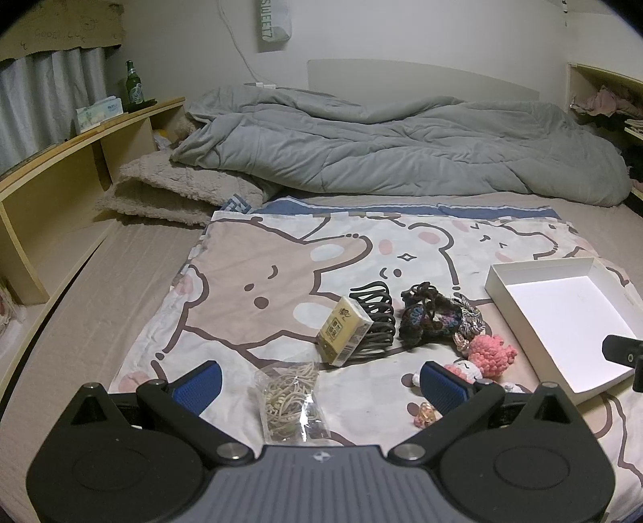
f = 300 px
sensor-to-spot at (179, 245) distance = 65.2 centimeters.
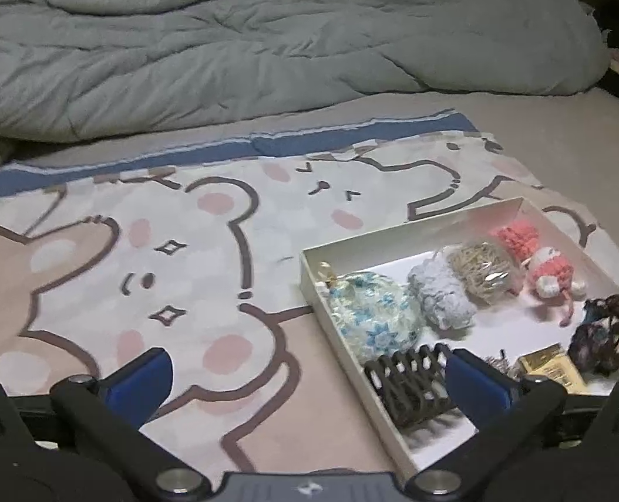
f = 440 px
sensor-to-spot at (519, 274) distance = 44.0 centimeters.
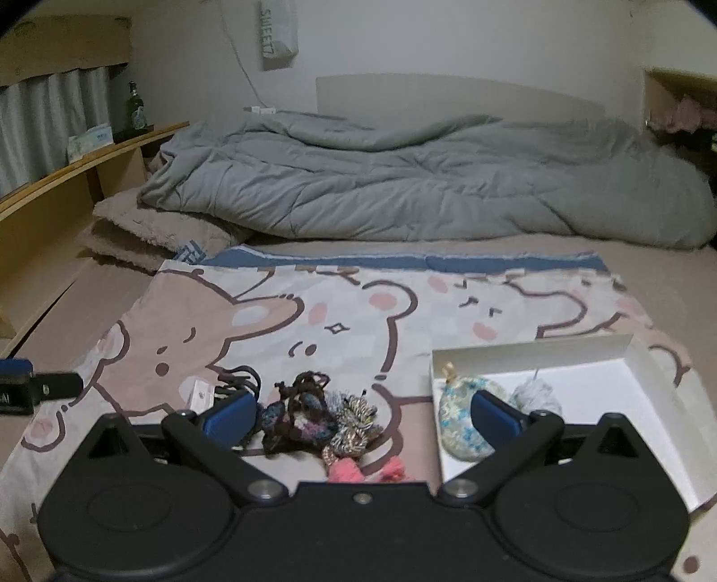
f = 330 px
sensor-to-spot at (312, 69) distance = 99.4 centimeters.
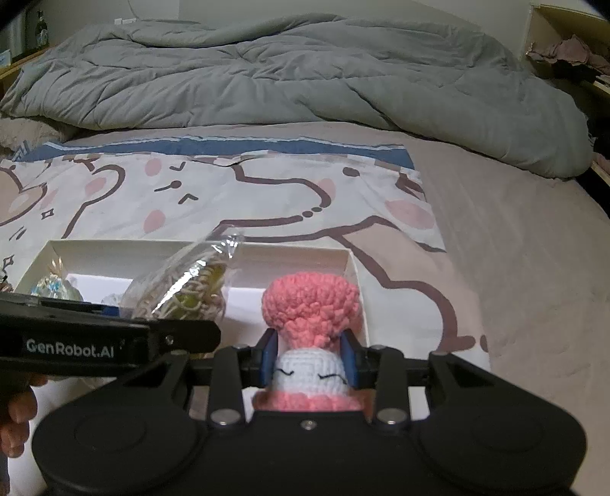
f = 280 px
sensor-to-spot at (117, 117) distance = 49.3 centimeters.
